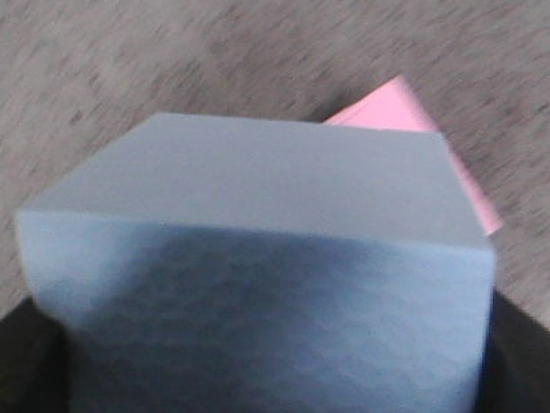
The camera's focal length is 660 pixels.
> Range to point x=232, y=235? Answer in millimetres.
About 81 mm
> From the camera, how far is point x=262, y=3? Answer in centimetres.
About 29.6 cm
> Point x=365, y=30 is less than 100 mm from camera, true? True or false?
False
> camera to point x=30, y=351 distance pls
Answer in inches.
About 3.3 in
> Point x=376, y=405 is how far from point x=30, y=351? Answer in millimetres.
About 44 mm
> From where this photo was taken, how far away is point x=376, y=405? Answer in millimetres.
About 88 mm
